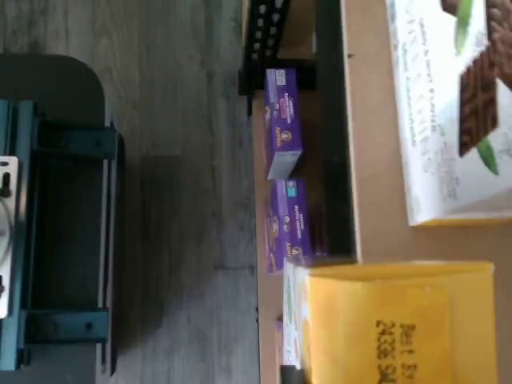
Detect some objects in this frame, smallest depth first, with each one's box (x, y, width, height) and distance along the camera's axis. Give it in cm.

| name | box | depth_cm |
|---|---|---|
| white chocolate box | [387, 0, 125, 226] | 21.8 |
| teal metal frame | [0, 100, 120, 270] | 60.0 |
| purple box | [265, 179, 48, 95] | 73.6 |
| purple box | [265, 69, 37, 111] | 76.7 |
| black metal shelf frame | [239, 0, 118, 260] | 78.8 |

